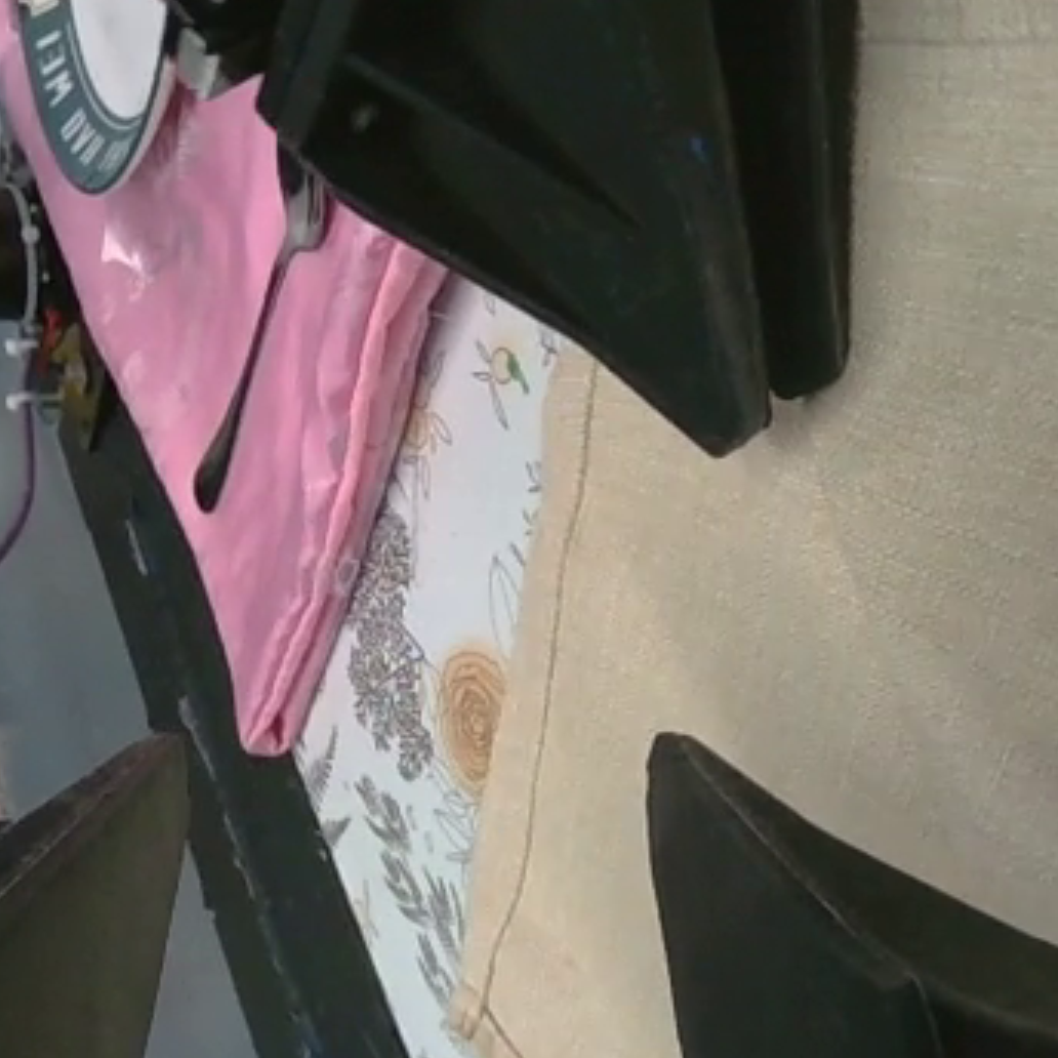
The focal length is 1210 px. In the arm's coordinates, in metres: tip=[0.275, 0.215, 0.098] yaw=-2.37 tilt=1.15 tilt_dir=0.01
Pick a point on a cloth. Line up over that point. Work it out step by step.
Cloth: pixel (1034, 607)
Where the gripper would land: (868, 677)
Offset right in the image ≈ 0.027 m
Offset up in the image ≈ 0.016 m
Image right, in the arm's axes = (cos(yaw), sin(yaw)) = (cos(-2.37), sin(-2.37)) = (-0.717, -0.697)
Image up, in the arm's axes = (-sin(yaw), cos(yaw)) = (0.697, -0.717)
Move = offset right × image right + offset up × image up = 0.027 × (-0.717, -0.697) + 0.016 × (0.697, -0.717) = (-0.008, -0.030) m
Goal = tip + move = (0.275, 0.215) + (-0.008, -0.030) = (0.267, 0.185) m
Length of the move = √((-0.008)² + (-0.030)²) = 0.031 m
Lined up before moving (within 0.02 m)? 0.031 ≥ 0.02, so no
